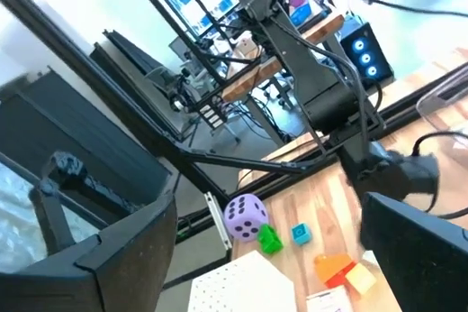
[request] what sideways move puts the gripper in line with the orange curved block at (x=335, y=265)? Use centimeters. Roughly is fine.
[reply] 13 right
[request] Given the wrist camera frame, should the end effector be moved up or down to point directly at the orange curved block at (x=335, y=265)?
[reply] down
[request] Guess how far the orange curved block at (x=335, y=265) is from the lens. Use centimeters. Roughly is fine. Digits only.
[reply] 48
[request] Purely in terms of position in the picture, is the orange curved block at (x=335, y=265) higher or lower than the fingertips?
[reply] lower
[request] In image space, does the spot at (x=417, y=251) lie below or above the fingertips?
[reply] below
